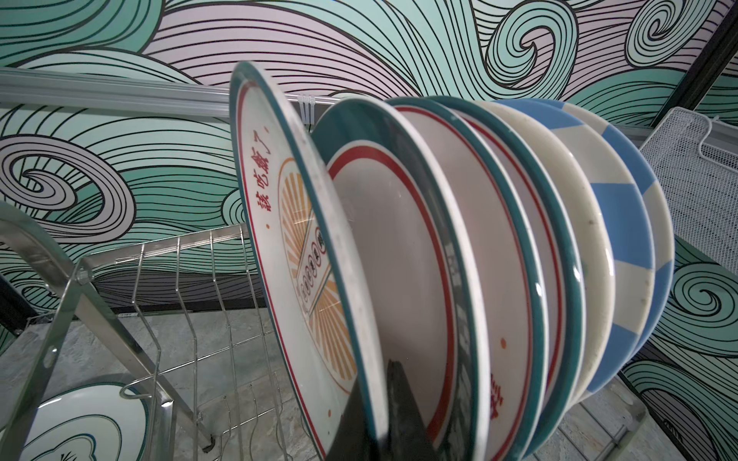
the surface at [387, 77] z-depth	386 mm
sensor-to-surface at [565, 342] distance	91 mm
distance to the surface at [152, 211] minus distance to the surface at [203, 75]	96 mm
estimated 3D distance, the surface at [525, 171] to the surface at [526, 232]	28 mm
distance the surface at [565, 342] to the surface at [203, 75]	456 mm
